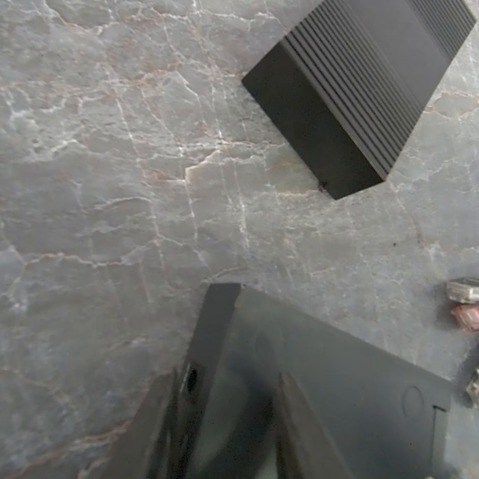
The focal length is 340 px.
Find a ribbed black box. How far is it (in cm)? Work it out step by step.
Position in the image: (344, 83)
Edge pixels: (320, 3), (421, 113)
Size in the image = √((421 − 320)² + (113 − 3)²) = 149 px
True size ≈ 6.4 cm
Distance = focal length × true size / size in the image = 340 × 6.4 / 149 = 14.6 cm
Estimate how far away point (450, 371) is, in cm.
16.9
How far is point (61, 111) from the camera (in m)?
0.113
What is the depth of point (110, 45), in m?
0.125
